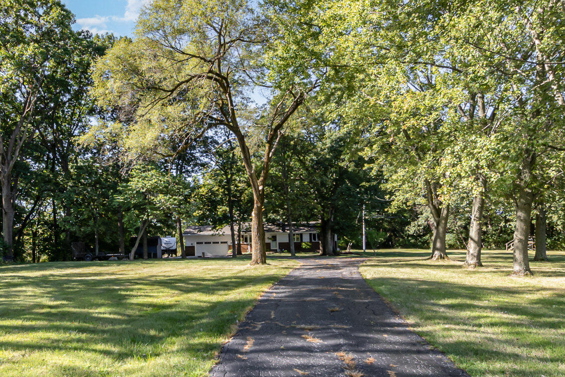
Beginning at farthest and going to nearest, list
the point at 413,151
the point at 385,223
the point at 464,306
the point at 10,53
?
the point at 385,223, the point at 10,53, the point at 413,151, the point at 464,306

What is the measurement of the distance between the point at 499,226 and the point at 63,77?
146 ft

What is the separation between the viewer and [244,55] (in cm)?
1748

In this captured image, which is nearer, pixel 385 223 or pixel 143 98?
pixel 143 98

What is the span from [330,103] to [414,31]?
24.3 feet

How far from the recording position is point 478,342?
5713 millimetres

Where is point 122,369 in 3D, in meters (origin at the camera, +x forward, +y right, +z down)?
(3.92, -1.71, 1.92)

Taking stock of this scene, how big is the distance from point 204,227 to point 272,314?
4717 cm

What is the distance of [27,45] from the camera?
2524cm

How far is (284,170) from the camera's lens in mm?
37055

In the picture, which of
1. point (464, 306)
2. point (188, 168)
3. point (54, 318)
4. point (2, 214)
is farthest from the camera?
point (188, 168)

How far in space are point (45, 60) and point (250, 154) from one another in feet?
57.7

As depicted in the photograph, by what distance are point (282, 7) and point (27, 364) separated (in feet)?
50.0

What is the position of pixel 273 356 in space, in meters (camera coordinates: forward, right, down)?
(4.66, -0.15, 1.97)

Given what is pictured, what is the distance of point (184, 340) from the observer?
17.0ft

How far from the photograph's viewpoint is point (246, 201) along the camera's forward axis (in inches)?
1610

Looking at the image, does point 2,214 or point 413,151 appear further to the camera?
point 2,214

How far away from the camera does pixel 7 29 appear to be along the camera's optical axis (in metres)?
25.6

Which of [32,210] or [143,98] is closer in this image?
[143,98]

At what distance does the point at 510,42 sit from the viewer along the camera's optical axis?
12010mm

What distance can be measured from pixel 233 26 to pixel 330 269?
11.1 m

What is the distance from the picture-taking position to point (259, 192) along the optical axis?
63.4ft

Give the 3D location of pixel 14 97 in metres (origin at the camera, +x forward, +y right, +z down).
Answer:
(26.36, -19.59, -6.65)
